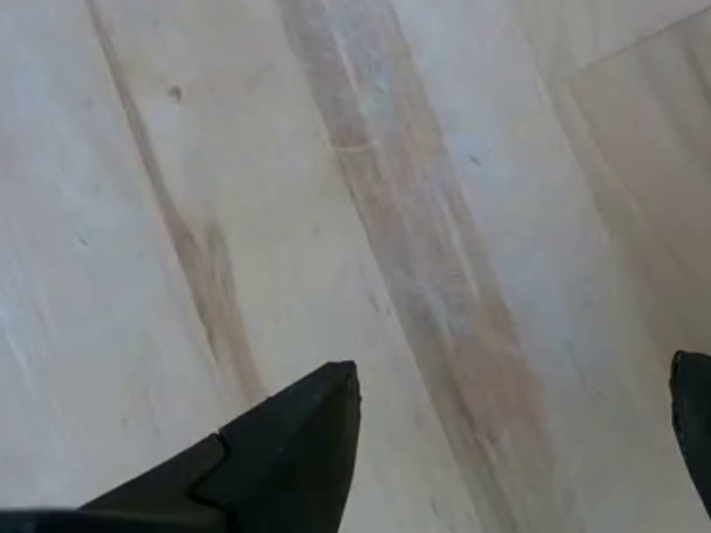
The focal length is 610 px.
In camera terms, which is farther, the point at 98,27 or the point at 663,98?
the point at 98,27

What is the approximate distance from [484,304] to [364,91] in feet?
0.168

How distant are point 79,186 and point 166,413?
61 millimetres

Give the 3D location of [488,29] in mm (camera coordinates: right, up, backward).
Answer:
(26, 47, -117)

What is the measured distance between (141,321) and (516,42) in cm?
10.9

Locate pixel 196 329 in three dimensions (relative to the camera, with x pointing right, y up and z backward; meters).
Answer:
(-0.037, -0.015, -0.151)

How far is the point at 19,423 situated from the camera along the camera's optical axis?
177 millimetres

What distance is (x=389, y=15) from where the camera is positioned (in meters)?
0.126

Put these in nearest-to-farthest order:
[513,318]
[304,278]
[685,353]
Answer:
[685,353] < [513,318] < [304,278]

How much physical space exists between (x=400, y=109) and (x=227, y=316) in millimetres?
62

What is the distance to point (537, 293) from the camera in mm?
115

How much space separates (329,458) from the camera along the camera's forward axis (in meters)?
0.089

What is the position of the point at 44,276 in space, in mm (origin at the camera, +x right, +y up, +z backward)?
(-79, -3, -171)

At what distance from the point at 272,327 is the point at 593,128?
0.266 ft

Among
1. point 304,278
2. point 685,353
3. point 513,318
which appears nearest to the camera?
point 685,353

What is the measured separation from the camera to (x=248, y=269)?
14.4 centimetres

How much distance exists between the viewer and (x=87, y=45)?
16.1cm

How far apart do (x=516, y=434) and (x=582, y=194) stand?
49 mm

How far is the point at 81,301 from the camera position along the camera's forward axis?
166mm

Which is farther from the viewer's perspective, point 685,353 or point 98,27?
point 98,27

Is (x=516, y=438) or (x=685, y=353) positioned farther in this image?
(x=516, y=438)

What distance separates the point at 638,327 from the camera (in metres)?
0.107

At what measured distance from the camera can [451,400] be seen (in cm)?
12.4
